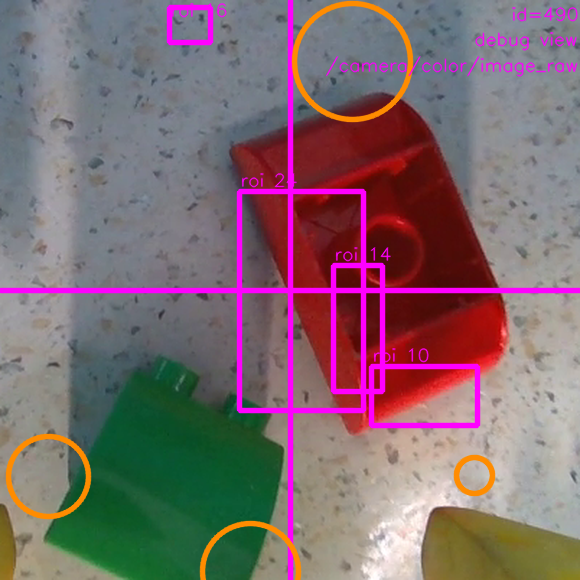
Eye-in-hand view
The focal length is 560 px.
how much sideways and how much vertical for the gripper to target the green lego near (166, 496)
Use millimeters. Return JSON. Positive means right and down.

{"right_mm": -8, "down_mm": -10}

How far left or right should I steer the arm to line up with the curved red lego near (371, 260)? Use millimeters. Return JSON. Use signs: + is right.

{"right_mm": 28}

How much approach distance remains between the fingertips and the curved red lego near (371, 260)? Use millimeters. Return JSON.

{"result_mm": 30}

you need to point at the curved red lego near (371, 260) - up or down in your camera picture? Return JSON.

{"result": "up"}

